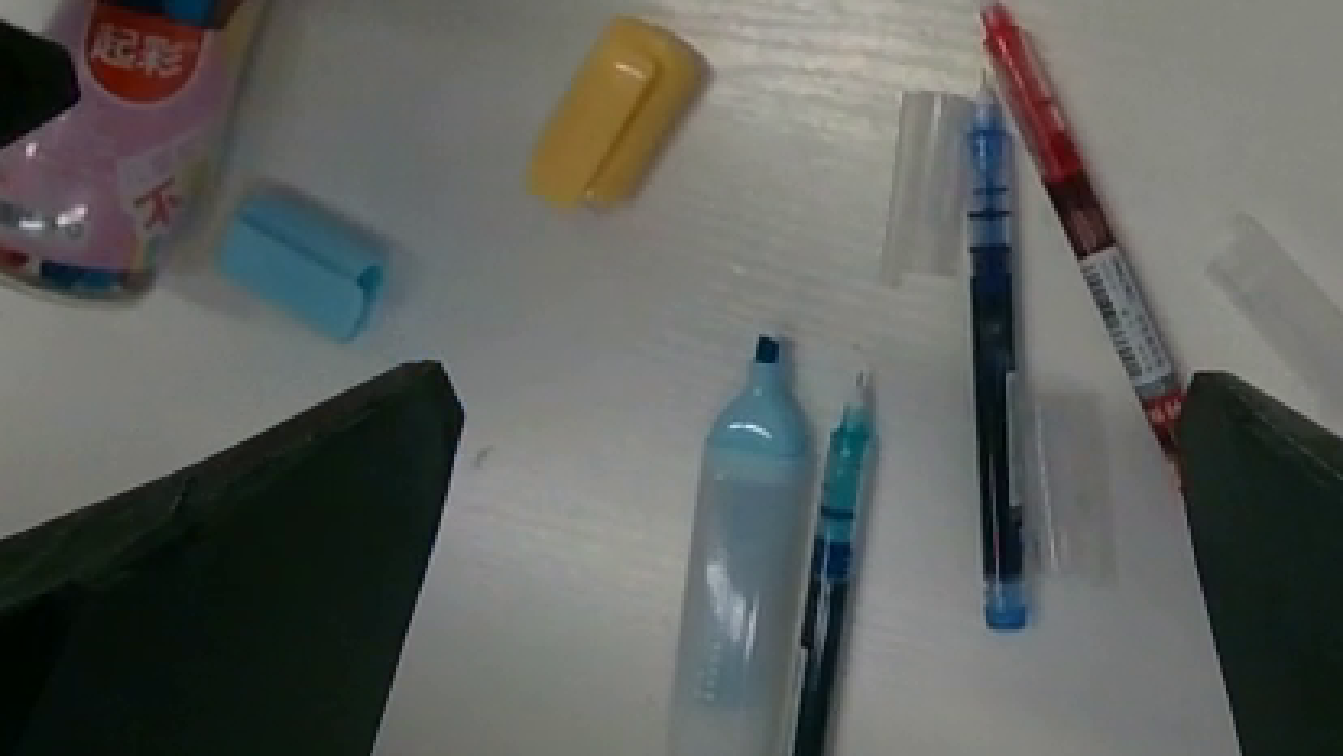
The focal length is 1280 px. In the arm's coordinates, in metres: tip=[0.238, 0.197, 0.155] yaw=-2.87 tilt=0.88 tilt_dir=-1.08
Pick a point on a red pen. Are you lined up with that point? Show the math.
Red pen: pixel (1124, 309)
Spot straight below the gripper: (988, 317)
Offset right in the picture: about 0.030 m
Offset up in the picture: about 0.002 m
Picture right, in the arm's axes = (cos(yaw), sin(yaw)) = (cos(-2.87), sin(-2.87)) = (-0.963, -0.268)
Picture up, in the arm's axes = (-sin(yaw), cos(yaw)) = (0.268, -0.963)
Move = offset right * picture right + offset up * picture up = 0.030 * (-0.963, -0.268) + 0.002 * (0.268, -0.963) = (-0.028, -0.010) m
Target = tip + move = (0.238, 0.197) + (-0.028, -0.010) = (0.210, 0.187) m
Length of the move = sqrt((-0.028)^2 + (-0.010)^2) = 0.030 m
Lined up (within 0.02 m)? 0.030 >= 0.02, so no
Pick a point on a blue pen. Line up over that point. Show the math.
Blue pen: pixel (825, 611)
Spot straight below the gripper: (988, 317)
Offset right in the picture: about -0.037 m
Offset up in the picture: about -0.069 m
Picture right, in the arm's axes = (cos(yaw), sin(yaw)) = (cos(-2.87), sin(-2.87)) = (-0.963, -0.268)
Picture up, in the arm's axes = (-sin(yaw), cos(yaw)) = (0.268, -0.963)
Move = offset right * picture right + offset up * picture up = -0.037 * (-0.963, -0.268) + (-0.069) * (0.268, -0.963) = (0.017, 0.076) m
Target = tip + move = (0.238, 0.197) + (0.017, 0.076) = (0.255, 0.273) m
Length of the move = sqrt(0.017^2 + 0.076^2) = 0.078 m
Lined up to begin with (within 0.02 m)? 0.078 >= 0.02, so no
